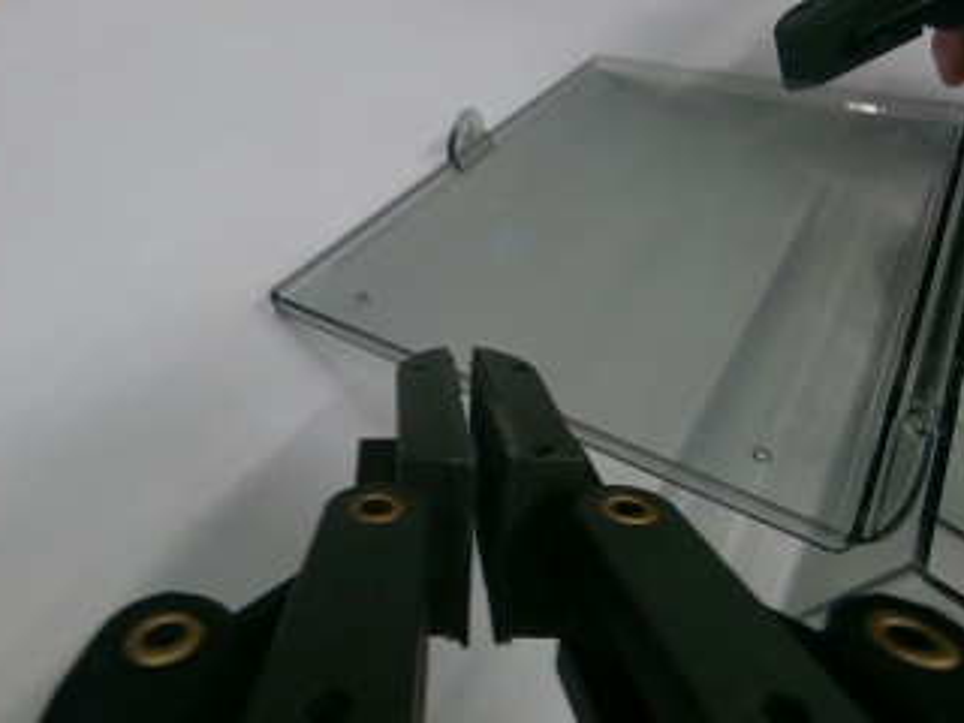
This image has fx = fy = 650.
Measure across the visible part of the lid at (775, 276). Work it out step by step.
Real span ≈ 14.3 cm
Edges: (456, 141), (950, 350)
Apparent span = √((950 - 456)² + (350 - 141)²) = 536 px
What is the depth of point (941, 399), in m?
0.109
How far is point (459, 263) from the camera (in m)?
0.177
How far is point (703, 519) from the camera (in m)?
0.139
